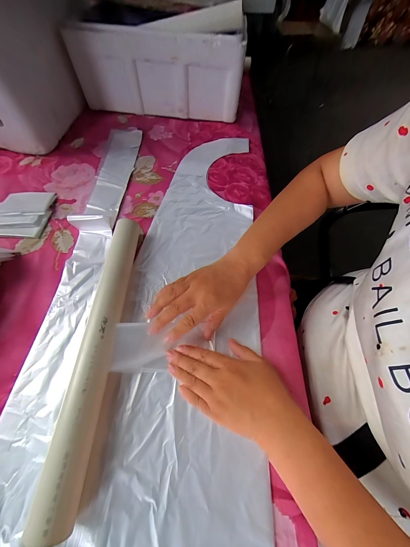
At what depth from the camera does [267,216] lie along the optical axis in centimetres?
30.4

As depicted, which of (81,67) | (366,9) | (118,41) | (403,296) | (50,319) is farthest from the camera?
(366,9)

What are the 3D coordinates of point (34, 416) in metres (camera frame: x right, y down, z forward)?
(-0.195, 0.163, 0.237)

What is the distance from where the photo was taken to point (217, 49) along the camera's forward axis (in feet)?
1.456

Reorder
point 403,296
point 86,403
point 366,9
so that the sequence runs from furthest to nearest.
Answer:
1. point 366,9
2. point 86,403
3. point 403,296

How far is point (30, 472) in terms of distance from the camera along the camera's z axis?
8.36 inches

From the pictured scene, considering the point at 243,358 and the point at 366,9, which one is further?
the point at 366,9

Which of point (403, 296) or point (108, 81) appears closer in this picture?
point (403, 296)

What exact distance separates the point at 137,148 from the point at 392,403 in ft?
1.902

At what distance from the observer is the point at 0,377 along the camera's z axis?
0.255 m

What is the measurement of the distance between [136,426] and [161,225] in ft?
0.982

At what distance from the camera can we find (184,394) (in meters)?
0.246

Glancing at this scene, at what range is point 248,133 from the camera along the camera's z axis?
0.543 meters

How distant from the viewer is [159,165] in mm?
452

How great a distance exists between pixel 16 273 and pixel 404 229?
0.498 m

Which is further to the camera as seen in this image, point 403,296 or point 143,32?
point 143,32

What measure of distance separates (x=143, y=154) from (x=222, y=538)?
608 millimetres

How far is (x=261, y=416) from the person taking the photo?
205 mm

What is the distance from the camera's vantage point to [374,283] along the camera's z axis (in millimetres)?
210

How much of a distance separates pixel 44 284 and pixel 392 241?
0.447 meters

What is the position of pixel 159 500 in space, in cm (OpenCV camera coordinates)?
(-4.7, 23.1, 21.1)

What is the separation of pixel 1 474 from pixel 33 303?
18.9 centimetres

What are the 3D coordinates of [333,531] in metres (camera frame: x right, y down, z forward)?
(0.098, 0.196, 0.158)
